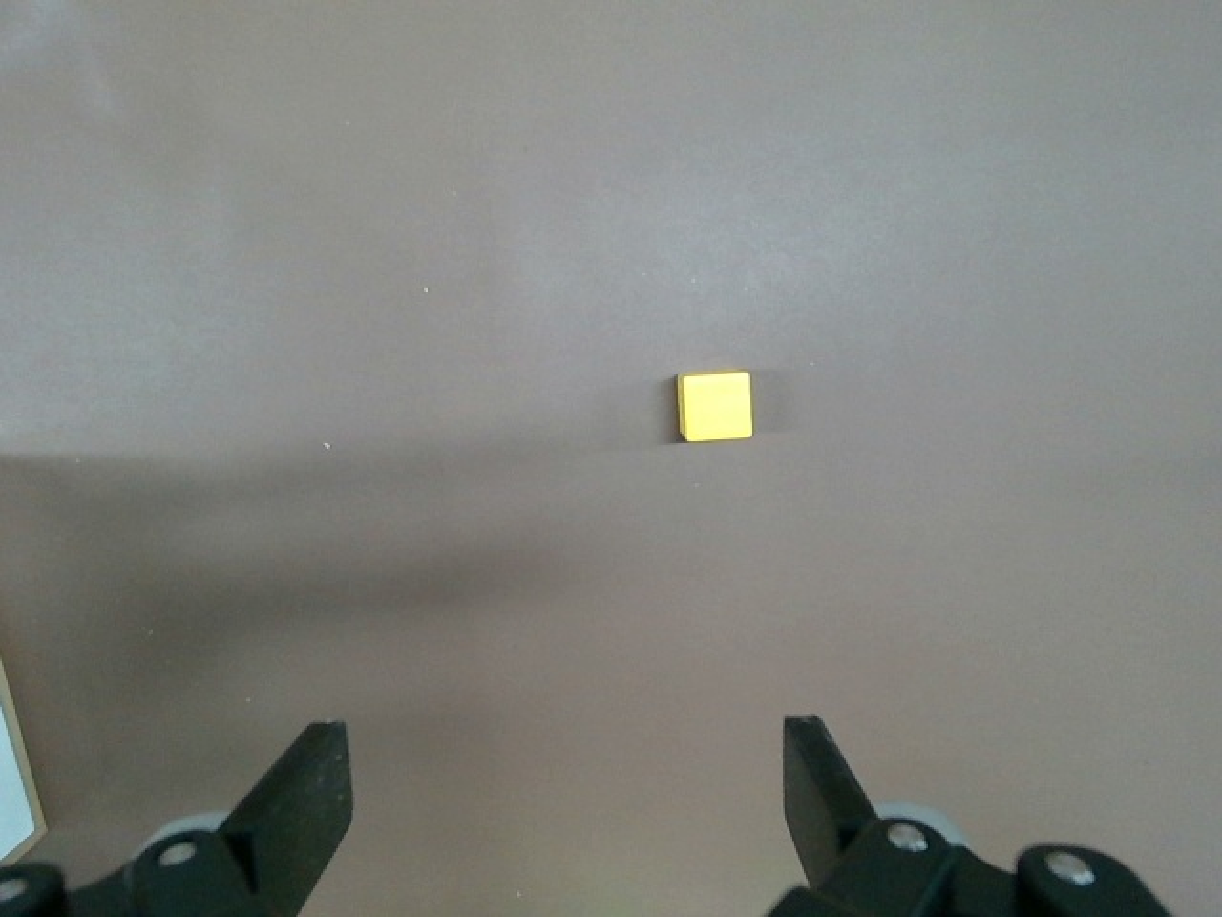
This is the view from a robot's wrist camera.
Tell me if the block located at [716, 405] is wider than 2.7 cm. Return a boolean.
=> true
